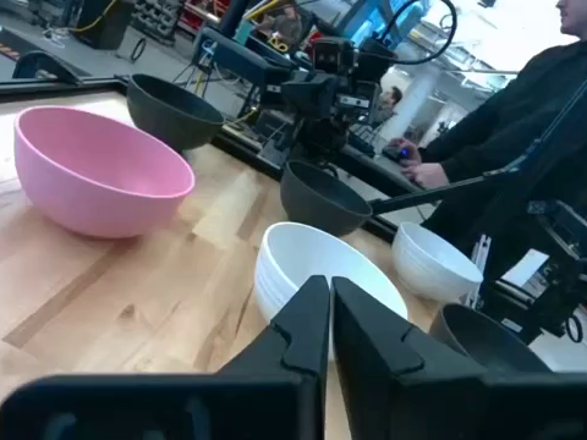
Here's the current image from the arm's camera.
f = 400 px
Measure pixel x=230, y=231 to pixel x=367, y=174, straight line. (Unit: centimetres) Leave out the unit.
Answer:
43.9
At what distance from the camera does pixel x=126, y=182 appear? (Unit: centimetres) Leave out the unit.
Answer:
36.2
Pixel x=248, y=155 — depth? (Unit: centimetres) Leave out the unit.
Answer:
58.8
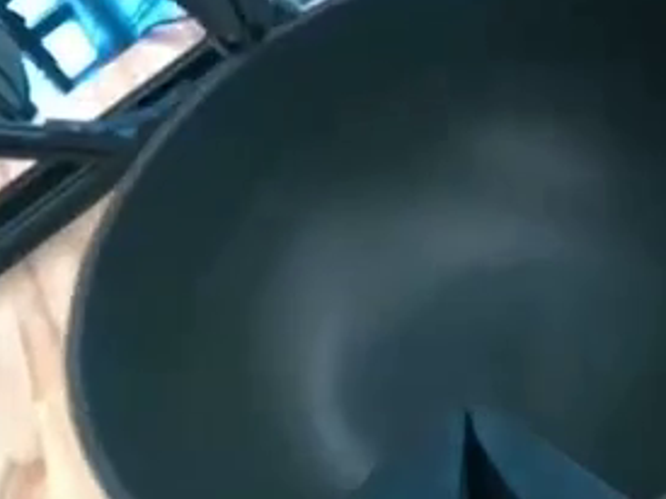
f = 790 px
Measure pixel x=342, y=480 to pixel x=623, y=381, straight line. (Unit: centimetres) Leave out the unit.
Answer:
6.9
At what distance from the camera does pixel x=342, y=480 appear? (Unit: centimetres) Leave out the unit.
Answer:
18.0
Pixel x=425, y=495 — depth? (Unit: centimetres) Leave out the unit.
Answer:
7.4
